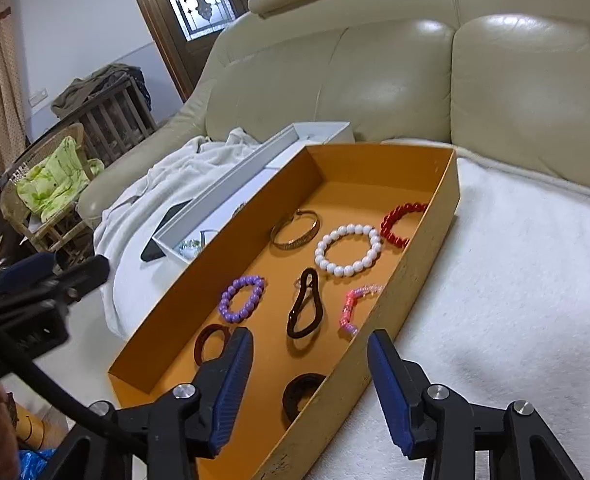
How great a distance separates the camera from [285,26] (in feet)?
2.230

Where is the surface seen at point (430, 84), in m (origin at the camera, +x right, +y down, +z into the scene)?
(0.218, -0.258, 0.406)

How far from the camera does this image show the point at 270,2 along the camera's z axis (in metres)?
0.656

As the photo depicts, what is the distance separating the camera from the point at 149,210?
0.574 metres

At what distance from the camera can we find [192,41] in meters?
2.398

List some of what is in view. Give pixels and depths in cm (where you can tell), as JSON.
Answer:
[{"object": "black hair tie", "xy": [300, 395]}, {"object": "dark red hair tie", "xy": [208, 341]}, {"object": "orange tray", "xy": [405, 273], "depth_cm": 19.9}]

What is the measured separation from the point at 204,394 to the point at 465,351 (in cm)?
18.4

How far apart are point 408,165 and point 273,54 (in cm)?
56.8

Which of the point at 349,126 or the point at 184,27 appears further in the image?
the point at 184,27

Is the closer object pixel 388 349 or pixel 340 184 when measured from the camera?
pixel 388 349

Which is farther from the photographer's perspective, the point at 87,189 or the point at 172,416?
the point at 87,189

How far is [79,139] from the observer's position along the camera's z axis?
1191 millimetres

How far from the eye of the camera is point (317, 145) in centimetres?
37.0

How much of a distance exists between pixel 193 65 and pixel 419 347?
3.142 metres

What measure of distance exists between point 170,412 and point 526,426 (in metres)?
0.097

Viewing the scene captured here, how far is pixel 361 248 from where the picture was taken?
0.290m

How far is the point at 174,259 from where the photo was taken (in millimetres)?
387

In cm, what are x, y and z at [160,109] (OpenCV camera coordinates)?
(-125.9, -123.1, 241.1)
